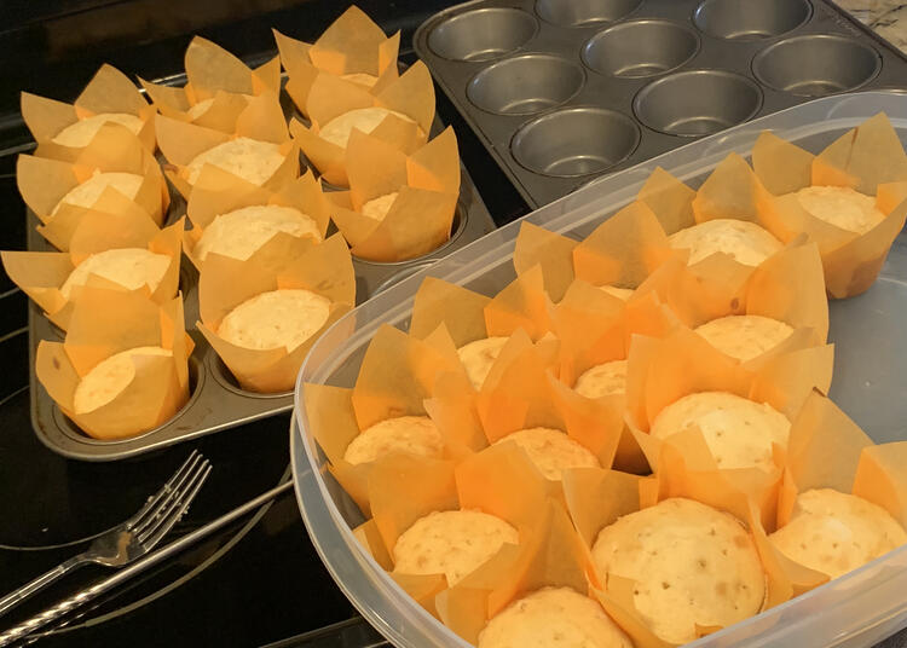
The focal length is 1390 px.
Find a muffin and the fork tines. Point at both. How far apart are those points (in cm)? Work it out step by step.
Muffin: pixel (683, 567), depth ≈ 50.0 cm
Fork tines: pixel (169, 501), depth ≈ 61.4 cm
Offset across the image ≈ 20.9 cm
Depth offset = 61.4 - 50.0 = 11.4 cm
Distance = √(offset across the image² + depth offset²) = √(20.9² + 11.4²) = 23.8 cm
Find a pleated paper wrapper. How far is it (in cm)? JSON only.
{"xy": [641, 493], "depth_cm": 53.1}
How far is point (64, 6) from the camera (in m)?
0.830
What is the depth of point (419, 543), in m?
0.531
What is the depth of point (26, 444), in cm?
70.7
